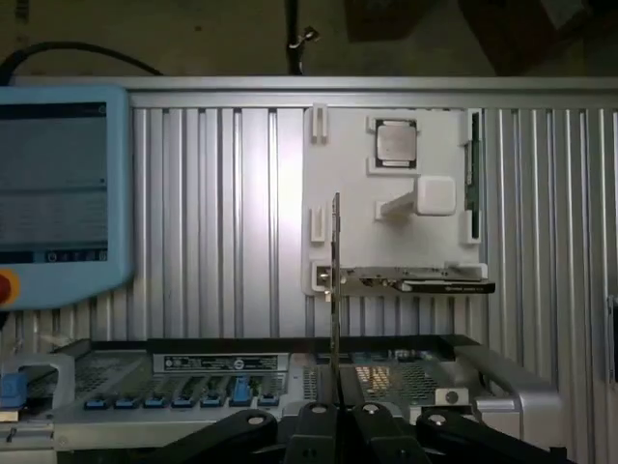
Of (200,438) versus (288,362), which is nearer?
(200,438)

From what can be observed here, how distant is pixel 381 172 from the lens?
1.353ft

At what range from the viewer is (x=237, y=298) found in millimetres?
421

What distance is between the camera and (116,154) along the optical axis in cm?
38.5

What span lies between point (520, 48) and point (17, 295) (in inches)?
55.58

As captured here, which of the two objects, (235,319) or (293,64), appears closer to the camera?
(235,319)

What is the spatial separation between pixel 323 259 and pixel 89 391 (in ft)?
0.799

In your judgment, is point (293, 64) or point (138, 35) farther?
point (138, 35)

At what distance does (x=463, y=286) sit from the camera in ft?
1.144

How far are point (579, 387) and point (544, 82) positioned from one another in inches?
13.89

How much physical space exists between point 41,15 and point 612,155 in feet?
5.423

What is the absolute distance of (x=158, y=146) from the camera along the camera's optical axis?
42.5 centimetres

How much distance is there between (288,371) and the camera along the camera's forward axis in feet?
1.136

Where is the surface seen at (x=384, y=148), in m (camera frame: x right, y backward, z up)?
(0.082, -0.409, 0.095)

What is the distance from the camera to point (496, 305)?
429 mm

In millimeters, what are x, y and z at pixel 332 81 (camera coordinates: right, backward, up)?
(28, -431, 176)

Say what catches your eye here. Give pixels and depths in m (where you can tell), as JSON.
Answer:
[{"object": "ram", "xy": [335, 280]}, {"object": "teach pendant", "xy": [57, 193], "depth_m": 0.385}]

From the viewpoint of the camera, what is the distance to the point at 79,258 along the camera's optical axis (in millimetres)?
382
